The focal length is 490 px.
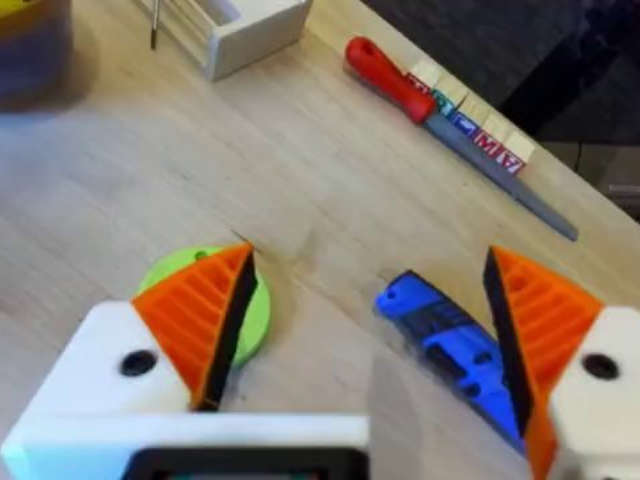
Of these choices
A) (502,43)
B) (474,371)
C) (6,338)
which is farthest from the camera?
(502,43)

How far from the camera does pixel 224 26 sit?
39.7cm

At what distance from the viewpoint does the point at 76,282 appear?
1.108ft

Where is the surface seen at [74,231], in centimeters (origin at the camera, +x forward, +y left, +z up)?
(35.0, 16.8, 0.6)

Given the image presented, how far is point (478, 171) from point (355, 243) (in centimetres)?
17.2

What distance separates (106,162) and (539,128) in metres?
1.478

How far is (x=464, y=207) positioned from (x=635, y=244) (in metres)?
0.223

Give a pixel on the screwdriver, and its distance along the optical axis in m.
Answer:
[451, 350], 0.365 m

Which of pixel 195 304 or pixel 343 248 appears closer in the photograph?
pixel 195 304

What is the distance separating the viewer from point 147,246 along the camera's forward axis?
0.361 m

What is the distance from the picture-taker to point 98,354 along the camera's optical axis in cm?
12.2

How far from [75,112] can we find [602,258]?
51.2cm

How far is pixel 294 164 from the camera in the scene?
427mm

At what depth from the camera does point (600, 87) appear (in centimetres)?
223.2

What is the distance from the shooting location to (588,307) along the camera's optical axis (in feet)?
0.439

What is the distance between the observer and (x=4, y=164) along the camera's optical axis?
354 mm

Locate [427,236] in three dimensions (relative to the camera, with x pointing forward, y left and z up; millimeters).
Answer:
(440, -98, 3)

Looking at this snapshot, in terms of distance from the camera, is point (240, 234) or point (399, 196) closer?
point (240, 234)
